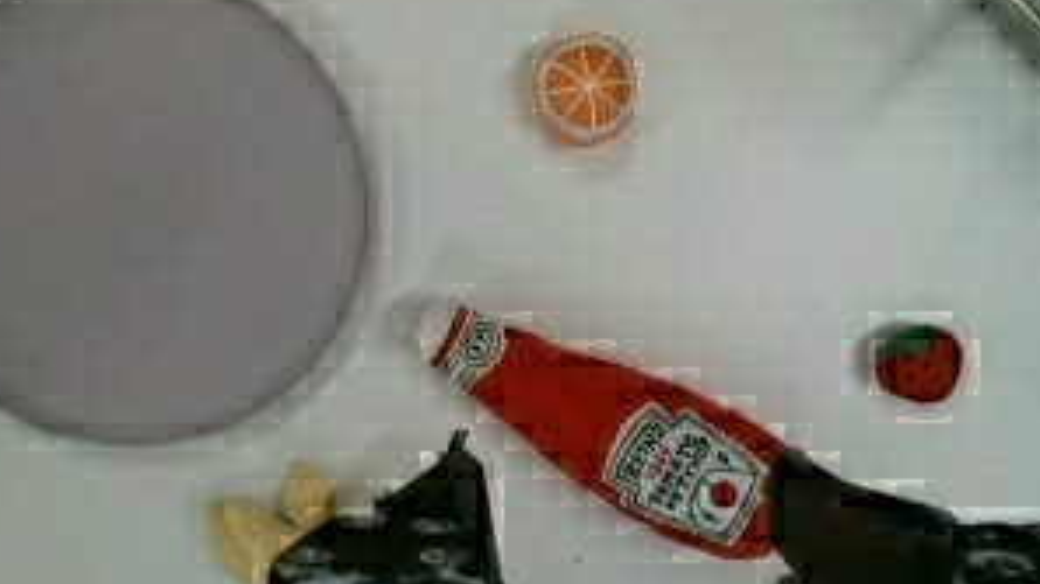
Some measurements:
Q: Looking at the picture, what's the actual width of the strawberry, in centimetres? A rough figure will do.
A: 4 cm
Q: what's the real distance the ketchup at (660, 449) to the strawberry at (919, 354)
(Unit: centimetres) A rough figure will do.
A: 15 cm
